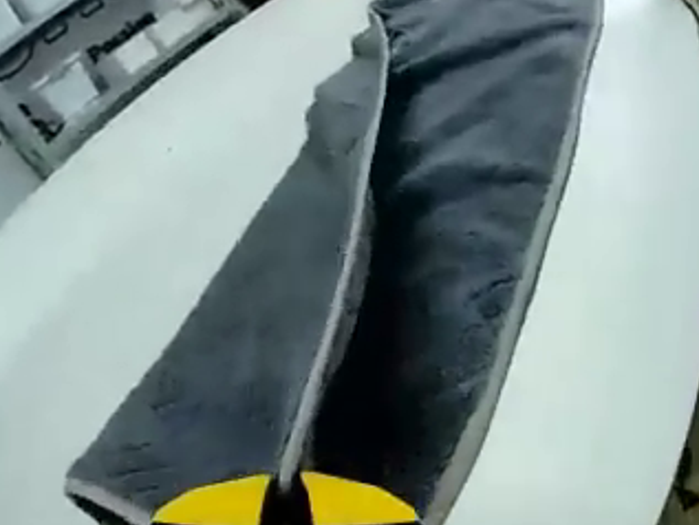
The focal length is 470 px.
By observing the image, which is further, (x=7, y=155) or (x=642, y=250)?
(x=7, y=155)

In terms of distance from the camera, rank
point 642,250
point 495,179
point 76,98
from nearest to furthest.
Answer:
1. point 642,250
2. point 495,179
3. point 76,98

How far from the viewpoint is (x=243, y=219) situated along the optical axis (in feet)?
1.156

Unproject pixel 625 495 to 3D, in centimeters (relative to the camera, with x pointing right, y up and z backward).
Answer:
(9.6, -7.6, -12.3)

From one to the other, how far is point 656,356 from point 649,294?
0.030 metres

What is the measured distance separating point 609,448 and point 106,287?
15.43 inches

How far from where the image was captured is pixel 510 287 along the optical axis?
20.1 centimetres

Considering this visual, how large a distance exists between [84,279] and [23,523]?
264 mm

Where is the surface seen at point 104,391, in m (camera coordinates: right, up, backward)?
(-0.161, -0.087, -0.272)

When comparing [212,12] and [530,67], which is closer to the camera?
[530,67]

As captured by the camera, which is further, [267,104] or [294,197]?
[267,104]

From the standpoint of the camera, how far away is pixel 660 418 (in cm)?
13.5

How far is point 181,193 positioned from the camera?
0.448 meters

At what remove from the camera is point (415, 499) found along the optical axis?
151 mm

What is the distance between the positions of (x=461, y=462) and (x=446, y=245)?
0.372 ft

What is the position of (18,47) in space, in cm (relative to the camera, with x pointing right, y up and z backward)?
(-185.3, 127.9, -199.4)

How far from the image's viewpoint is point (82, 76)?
197.8 centimetres

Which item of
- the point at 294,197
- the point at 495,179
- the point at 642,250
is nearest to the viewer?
the point at 642,250

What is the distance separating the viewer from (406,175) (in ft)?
0.960

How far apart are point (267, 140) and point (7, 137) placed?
2.499 meters

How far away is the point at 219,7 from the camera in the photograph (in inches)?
93.28

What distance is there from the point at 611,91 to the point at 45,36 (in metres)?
2.943

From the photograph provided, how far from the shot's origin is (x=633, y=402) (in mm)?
145
